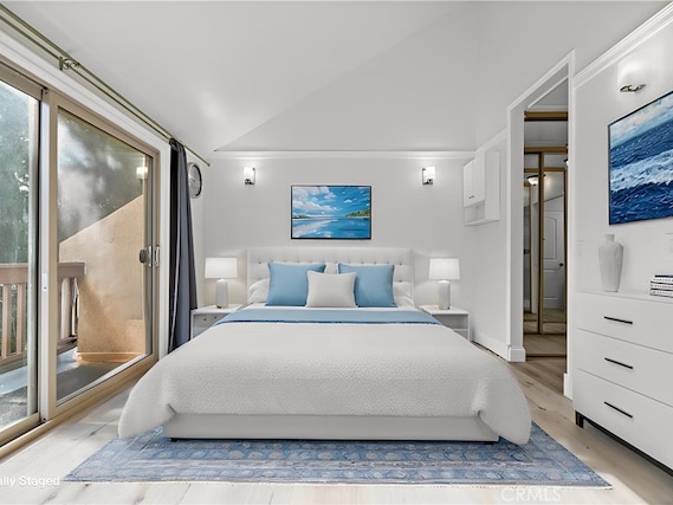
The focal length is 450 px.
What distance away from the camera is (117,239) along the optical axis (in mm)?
3777

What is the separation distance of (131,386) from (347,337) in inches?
74.2

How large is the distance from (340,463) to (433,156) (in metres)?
3.86

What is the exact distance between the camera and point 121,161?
12.2 ft

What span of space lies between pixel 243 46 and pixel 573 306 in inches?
123

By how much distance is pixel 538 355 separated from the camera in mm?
4507

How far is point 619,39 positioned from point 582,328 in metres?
1.76

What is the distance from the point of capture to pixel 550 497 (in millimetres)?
1871

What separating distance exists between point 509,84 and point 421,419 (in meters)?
3.40

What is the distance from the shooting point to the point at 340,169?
5161 mm

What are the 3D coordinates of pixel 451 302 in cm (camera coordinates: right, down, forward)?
(132, 57, 515)

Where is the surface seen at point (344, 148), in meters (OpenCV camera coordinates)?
(0.09, -1.20, 5.15)

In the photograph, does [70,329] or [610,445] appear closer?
[610,445]

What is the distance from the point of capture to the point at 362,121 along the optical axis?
5.13 m

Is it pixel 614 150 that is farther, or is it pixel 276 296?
pixel 276 296

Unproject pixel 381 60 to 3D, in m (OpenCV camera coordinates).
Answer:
(0.50, -2.15, 5.02)

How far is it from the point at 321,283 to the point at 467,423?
2.03m

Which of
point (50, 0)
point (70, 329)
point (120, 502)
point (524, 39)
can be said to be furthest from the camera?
point (524, 39)

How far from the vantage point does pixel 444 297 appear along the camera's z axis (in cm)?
481

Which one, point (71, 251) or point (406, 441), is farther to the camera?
point (71, 251)

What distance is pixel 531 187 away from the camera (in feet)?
19.0

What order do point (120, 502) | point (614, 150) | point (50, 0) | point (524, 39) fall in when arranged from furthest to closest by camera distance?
point (524, 39), point (614, 150), point (50, 0), point (120, 502)

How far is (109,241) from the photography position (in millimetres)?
3676
